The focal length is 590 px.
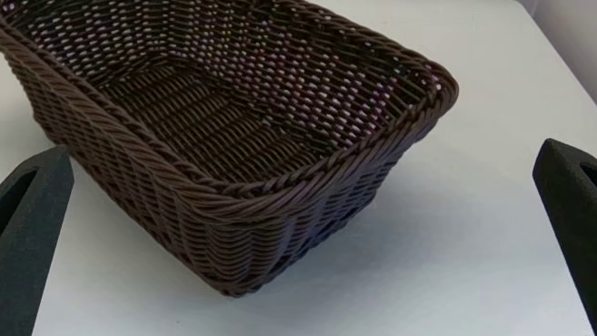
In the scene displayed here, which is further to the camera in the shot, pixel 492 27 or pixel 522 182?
pixel 492 27

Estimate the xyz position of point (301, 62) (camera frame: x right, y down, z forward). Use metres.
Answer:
(0.000, -0.074, 0.416)

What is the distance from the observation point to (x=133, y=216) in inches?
14.11

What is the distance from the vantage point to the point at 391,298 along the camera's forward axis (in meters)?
0.328

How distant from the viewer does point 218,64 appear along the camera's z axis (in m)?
0.472

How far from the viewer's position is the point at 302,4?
1.349ft

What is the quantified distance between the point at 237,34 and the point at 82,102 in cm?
18.2

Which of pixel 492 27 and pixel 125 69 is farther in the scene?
pixel 492 27

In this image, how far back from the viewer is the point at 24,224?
9.0 cm

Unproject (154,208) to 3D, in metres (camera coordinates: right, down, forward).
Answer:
(-0.078, 0.022, 0.312)

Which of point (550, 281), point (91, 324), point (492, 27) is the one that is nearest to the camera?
point (91, 324)

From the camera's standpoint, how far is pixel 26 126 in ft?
1.417

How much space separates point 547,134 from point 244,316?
0.293 m

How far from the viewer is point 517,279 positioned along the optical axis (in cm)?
34.7

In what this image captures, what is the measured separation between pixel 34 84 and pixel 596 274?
332 mm

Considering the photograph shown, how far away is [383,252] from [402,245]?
1.4 centimetres

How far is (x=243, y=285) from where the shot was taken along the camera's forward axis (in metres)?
0.311

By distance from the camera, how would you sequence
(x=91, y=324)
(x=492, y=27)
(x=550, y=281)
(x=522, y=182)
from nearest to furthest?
(x=91, y=324) < (x=550, y=281) < (x=522, y=182) < (x=492, y=27)

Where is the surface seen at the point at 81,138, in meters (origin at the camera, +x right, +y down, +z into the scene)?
(-0.131, -0.018, 0.343)

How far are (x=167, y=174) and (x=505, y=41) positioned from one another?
450 millimetres

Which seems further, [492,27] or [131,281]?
[492,27]

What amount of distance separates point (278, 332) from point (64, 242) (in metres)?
0.140

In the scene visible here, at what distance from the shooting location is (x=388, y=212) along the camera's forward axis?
1.261 ft
